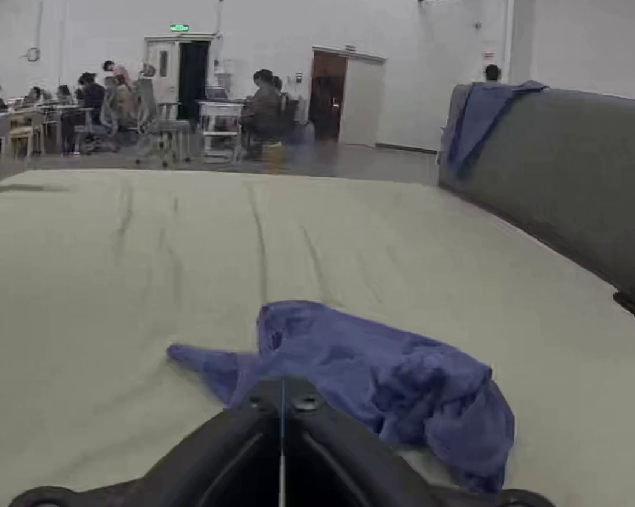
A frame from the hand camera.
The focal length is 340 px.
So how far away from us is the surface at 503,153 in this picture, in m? Roughly 1.110 metres.
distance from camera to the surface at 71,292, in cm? It's 44.7 centimetres away.
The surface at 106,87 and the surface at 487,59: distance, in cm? Roughly 794.6 centimetres in a straight line.
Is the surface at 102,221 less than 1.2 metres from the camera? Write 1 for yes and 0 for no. 1
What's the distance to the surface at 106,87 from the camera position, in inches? I'd say 141.4 inches.
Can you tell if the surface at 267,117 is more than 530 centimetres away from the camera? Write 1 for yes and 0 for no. 0
